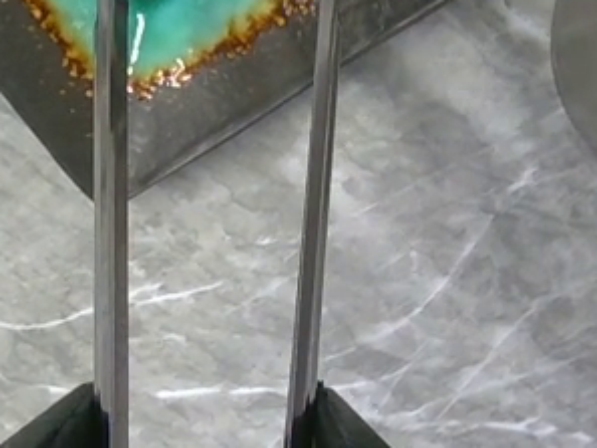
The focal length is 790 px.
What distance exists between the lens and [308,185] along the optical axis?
260mm

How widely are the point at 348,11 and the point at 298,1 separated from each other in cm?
1.4

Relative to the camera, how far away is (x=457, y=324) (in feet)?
0.942

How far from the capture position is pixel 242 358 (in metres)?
0.295

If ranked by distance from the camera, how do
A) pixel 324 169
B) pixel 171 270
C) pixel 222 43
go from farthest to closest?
pixel 171 270
pixel 324 169
pixel 222 43

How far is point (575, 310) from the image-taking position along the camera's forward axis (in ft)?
0.932

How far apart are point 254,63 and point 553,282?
0.431 feet

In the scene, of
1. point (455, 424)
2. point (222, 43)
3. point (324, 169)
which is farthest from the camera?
point (455, 424)

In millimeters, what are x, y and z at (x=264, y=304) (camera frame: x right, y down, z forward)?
(-13, 29, 284)

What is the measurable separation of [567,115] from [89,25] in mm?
146

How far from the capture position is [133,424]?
0.309 meters

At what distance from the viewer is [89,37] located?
0.744ft

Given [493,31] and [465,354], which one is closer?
[493,31]

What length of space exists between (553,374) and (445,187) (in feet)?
0.288

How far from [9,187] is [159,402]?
10.2 centimetres

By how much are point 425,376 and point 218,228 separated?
0.097m

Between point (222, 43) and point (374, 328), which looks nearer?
point (222, 43)

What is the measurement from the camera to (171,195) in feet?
0.873

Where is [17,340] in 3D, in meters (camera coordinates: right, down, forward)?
(-0.108, 0.044, 0.293)

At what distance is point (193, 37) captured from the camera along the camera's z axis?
227 mm

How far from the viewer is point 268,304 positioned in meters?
0.284

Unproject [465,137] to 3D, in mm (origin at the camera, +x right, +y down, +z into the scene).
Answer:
(52, -27, 257)

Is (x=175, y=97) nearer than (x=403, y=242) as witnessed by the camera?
Yes
